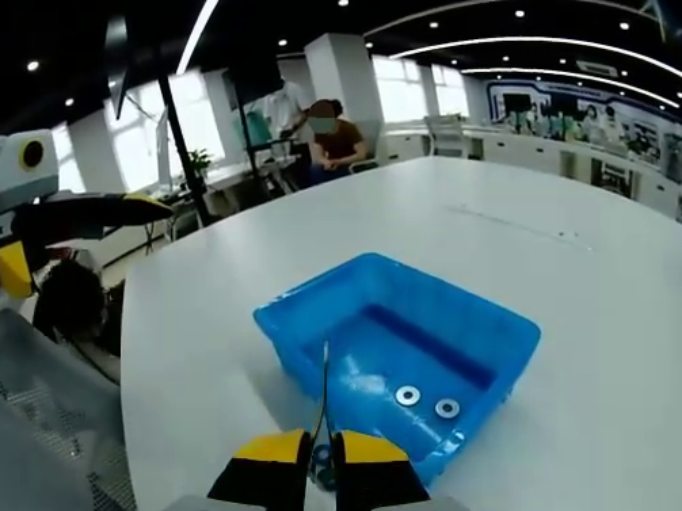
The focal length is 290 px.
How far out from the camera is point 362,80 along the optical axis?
3706mm

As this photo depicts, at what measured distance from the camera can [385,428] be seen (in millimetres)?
153

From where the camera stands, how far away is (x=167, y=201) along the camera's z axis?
25.87 inches

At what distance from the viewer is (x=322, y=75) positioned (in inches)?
144.53

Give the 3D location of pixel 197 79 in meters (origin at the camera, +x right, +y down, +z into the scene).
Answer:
(-2.091, -2.801, 3.384)

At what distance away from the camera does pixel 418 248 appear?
375 mm

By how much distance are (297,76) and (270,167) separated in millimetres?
3128

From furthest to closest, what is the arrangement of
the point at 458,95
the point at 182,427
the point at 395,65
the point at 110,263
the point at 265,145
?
the point at 458,95 > the point at 395,65 > the point at 110,263 > the point at 265,145 > the point at 182,427

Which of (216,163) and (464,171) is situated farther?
(216,163)

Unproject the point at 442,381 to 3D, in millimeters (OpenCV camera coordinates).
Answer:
(73, 86, 179)

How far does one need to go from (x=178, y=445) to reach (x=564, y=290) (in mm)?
394

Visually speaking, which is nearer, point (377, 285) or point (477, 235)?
point (377, 285)

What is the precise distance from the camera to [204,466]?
136 mm

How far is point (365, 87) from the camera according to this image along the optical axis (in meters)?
3.77

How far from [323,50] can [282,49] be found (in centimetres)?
78.8

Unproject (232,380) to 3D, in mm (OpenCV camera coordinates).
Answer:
(-91, 103, 211)

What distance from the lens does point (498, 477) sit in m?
0.11

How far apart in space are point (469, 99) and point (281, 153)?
597.6cm

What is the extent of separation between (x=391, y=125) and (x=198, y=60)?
3443 millimetres

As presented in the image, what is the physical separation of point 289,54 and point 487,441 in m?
5.29

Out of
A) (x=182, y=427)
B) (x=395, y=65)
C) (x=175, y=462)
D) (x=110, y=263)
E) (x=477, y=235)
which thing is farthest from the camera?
(x=395, y=65)

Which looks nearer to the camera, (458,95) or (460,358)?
(460,358)

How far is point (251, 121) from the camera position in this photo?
68.52 inches
